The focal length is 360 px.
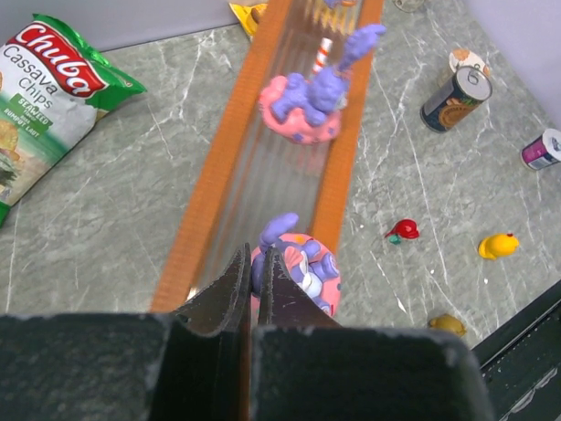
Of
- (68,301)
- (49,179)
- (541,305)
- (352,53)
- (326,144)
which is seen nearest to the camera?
(352,53)

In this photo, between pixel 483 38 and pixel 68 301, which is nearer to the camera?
pixel 68 301

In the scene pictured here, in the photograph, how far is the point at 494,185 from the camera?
707 millimetres

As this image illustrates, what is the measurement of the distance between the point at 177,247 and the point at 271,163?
91 mm

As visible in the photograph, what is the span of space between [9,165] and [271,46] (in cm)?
36.7

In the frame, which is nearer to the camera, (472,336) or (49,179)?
(49,179)

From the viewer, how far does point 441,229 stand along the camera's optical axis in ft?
2.090

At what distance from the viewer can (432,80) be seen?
2.520 ft

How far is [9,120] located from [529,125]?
0.964 meters

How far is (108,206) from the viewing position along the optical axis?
19.87 inches

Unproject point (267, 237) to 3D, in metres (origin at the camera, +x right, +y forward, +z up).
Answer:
(-0.006, 0.156, -0.012)

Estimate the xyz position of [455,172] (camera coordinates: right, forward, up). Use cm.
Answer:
(33.8, 69.3, 7.4)

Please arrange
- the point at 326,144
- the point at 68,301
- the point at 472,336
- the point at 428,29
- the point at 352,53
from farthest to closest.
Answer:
the point at 428,29 → the point at 472,336 → the point at 68,301 → the point at 326,144 → the point at 352,53

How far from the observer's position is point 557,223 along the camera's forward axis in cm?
71.6

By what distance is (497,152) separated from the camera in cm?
74.1

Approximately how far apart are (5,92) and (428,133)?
2.259ft

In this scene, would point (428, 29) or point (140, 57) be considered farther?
point (428, 29)

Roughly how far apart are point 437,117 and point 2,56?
69.2 cm

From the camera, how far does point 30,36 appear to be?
45.5 cm

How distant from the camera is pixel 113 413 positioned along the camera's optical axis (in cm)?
2.9

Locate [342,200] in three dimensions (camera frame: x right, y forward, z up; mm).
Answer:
(45, 262, 7)

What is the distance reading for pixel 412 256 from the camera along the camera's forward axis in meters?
0.603
